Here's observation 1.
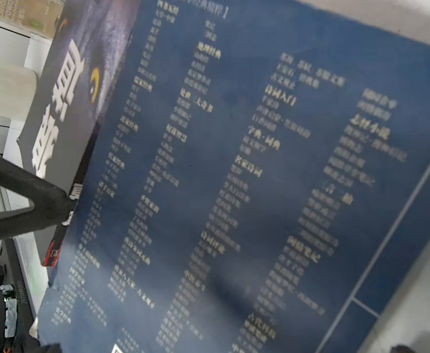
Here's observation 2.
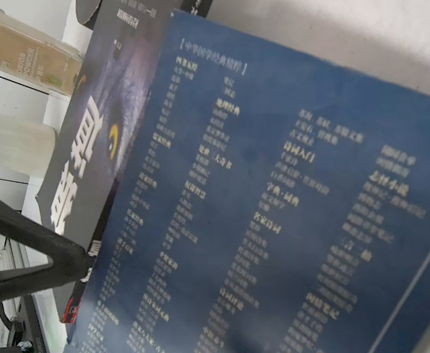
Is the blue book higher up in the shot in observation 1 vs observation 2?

yes

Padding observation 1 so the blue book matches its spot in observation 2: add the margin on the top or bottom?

top

